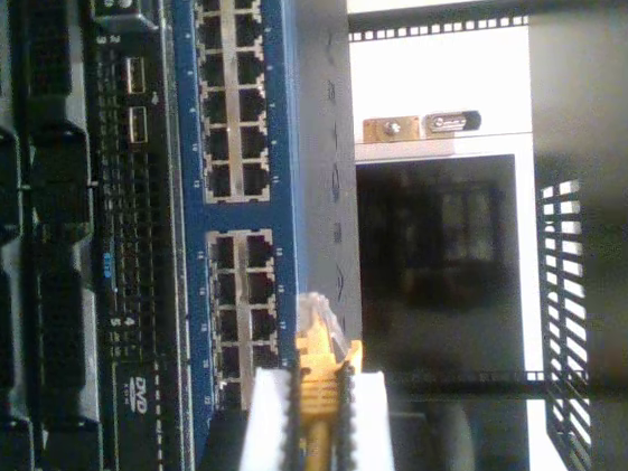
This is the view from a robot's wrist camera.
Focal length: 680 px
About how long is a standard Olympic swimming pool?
50 metres
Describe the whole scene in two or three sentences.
A gripper with white jaws holds a yellow-orange cable with a clear plug in front of rack-mounted equipment. A blue panel with rows of square ports runs down the view, with black equipment to its left. On the right are a pale surface with a small latch and a dark, reflective panel.
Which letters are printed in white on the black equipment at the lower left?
DVD
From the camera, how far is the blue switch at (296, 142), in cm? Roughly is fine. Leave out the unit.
26
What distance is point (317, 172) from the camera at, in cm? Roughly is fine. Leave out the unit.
32
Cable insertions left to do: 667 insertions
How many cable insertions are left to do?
There are 667 insertions left to do.
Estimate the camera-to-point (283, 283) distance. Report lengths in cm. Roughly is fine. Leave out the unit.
26
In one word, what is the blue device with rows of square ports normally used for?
Networking
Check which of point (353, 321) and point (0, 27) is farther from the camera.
point (353, 321)
